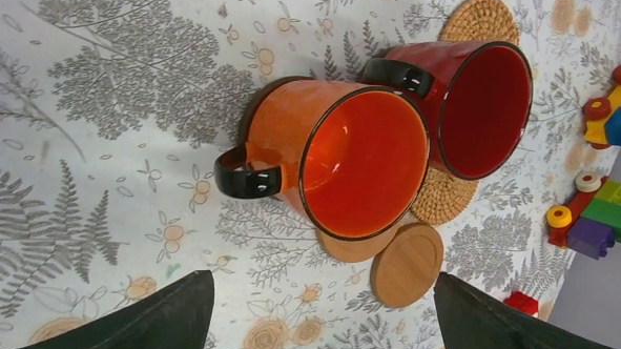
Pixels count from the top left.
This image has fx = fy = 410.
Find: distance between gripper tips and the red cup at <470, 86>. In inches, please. 9.3 in.
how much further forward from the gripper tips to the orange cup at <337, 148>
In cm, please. 16.2 cm.
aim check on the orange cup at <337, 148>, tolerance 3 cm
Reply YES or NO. NO.
